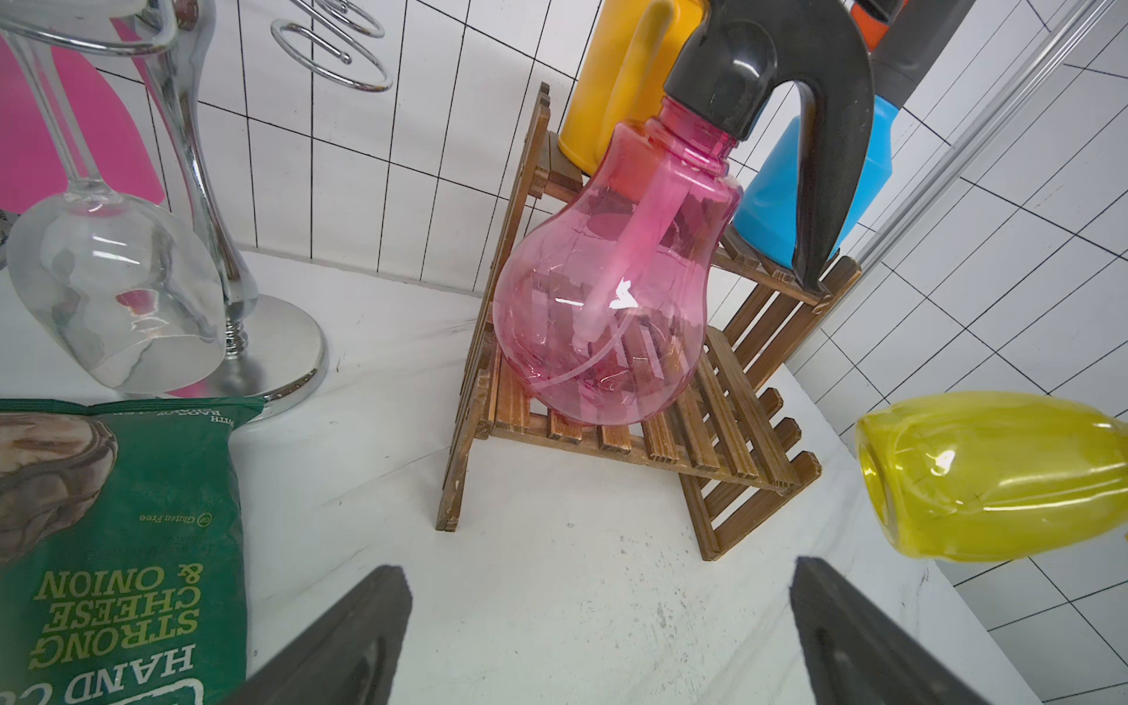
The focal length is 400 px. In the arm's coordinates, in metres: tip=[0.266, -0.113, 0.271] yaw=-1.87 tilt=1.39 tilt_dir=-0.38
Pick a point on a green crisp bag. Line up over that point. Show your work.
Green crisp bag: at (123, 598)
Where the gripper would land: below the picture
Gap right in the picture ≈ -0.171 m
Gap up in the picture ≈ 0.048 m
Picture right, in the arm's axes = (cos(yaw), sin(yaw)) = (cos(-1.87), sin(-1.87)) = (-0.295, -0.956)
Picture up, in the arm's axes = (-sin(yaw), cos(yaw)) = (0.956, -0.295)
Move = gap right · picture right + gap up · picture up = -0.171 · (-0.295, -0.956) + 0.048 · (0.956, -0.295) = (0.096, 0.149) m
New position = tip + move = (0.266, -0.113) + (0.096, 0.149) = (0.362, 0.036) m
Distance to move = √(0.096² + 0.149²) = 0.177 m
Lined up to begin with (within 0.02 m)? 0.177 ≥ 0.02, so no
